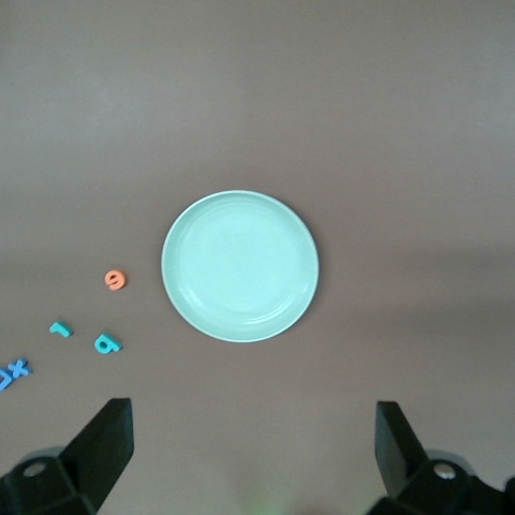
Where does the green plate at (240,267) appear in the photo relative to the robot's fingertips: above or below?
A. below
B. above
B.
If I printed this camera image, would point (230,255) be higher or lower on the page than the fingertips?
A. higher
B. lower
A.
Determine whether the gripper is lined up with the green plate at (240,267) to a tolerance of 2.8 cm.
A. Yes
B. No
B.
